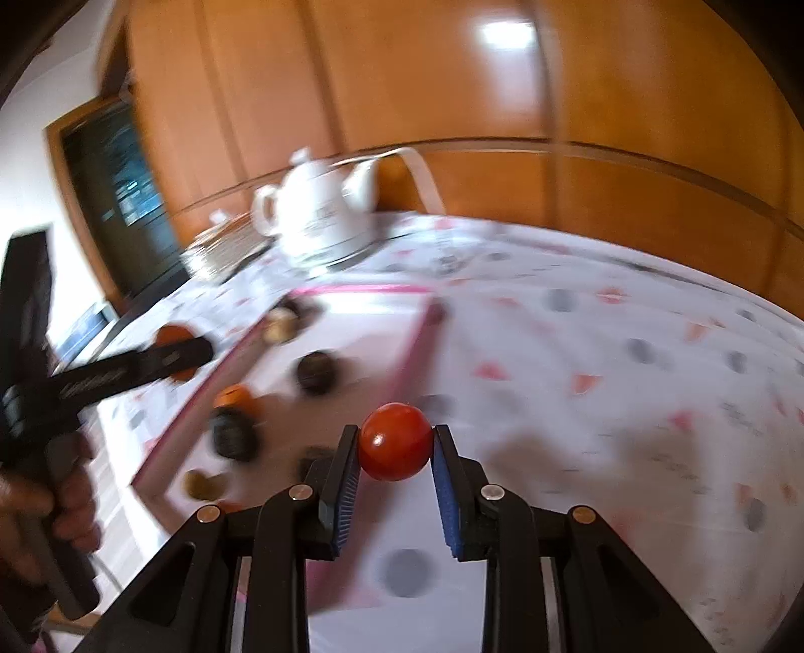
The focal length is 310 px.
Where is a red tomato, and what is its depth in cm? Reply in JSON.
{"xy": [395, 443], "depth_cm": 10.7}
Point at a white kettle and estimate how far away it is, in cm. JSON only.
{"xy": [319, 218], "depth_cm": 40.8}
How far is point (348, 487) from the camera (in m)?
0.092
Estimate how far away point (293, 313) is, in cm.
33.7
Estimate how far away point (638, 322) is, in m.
0.245
